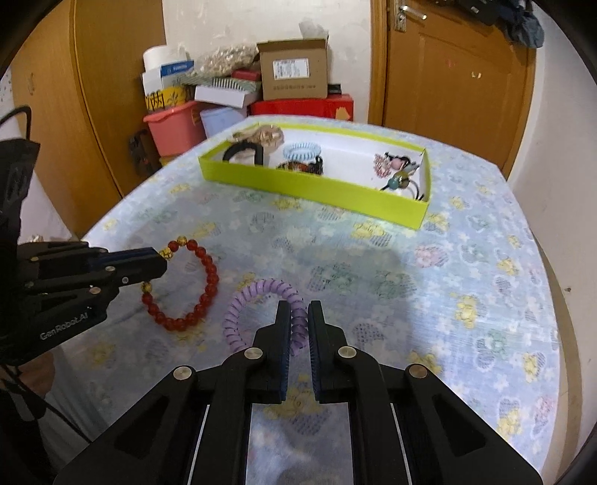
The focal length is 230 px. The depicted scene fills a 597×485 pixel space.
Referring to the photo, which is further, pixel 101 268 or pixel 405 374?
pixel 101 268

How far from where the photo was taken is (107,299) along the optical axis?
9.4 centimetres

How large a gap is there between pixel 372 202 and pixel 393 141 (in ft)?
0.490

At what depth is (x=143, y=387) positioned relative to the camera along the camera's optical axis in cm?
11.2

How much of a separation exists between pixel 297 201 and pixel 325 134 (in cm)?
15.6

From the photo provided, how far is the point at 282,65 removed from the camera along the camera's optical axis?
0.630 metres

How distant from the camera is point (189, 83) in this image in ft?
2.070

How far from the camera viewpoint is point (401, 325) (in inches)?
5.50

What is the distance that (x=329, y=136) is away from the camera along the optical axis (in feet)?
1.040

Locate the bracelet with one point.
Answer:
[210, 285]

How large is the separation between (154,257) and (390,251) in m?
0.187

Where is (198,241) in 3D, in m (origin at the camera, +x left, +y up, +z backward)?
(0.093, 0.008, -0.204)

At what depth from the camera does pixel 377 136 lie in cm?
28.7

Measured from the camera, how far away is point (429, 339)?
130 millimetres

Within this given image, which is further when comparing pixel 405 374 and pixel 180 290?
pixel 180 290

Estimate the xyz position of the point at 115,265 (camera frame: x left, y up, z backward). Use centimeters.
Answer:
(11.9, -1.0, -11.5)

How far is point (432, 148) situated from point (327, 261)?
340mm
